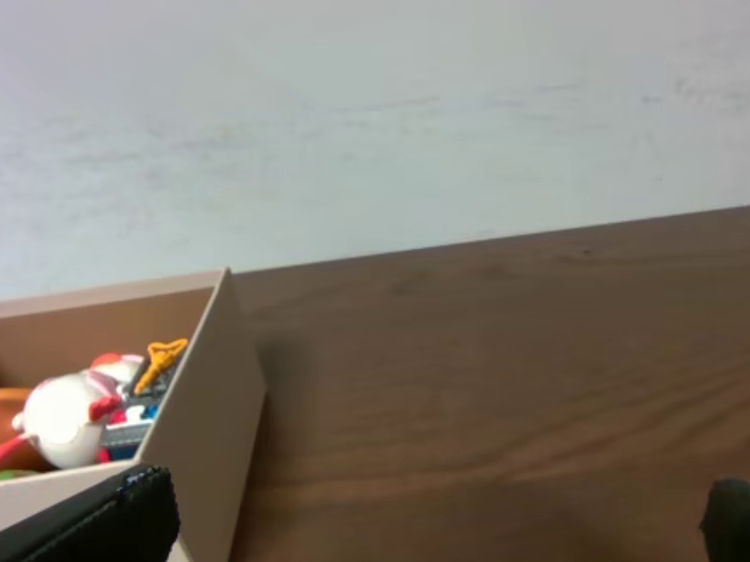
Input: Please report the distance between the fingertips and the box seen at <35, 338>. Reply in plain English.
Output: The box seen at <35, 338> sits 393 mm from the gripper's fingertips.
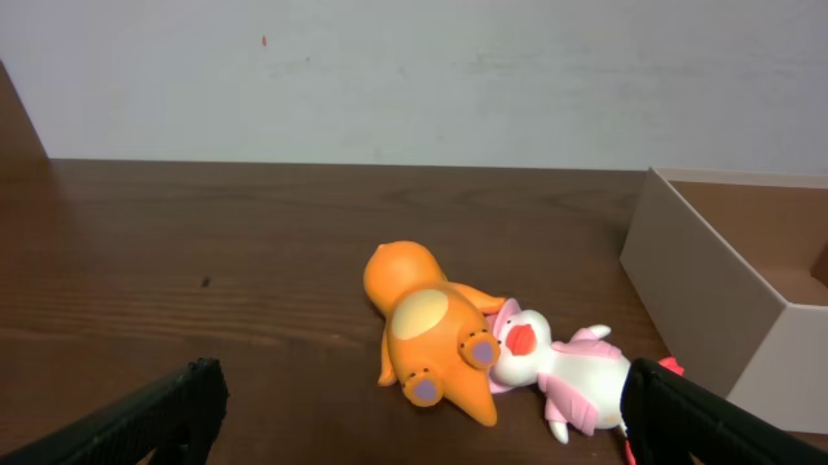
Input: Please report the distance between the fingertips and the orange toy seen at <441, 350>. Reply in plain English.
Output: The orange toy seen at <441, 350> sits 155 mm from the gripper's fingertips.
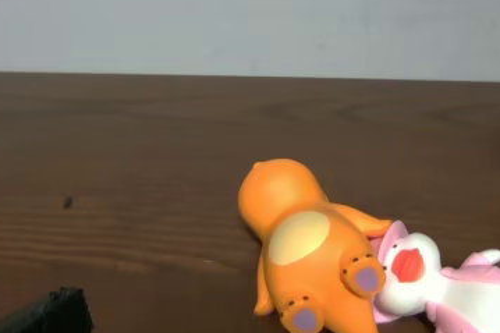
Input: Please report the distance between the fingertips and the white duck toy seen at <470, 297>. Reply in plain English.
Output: The white duck toy seen at <470, 297> sits 196 mm from the gripper's fingertips.
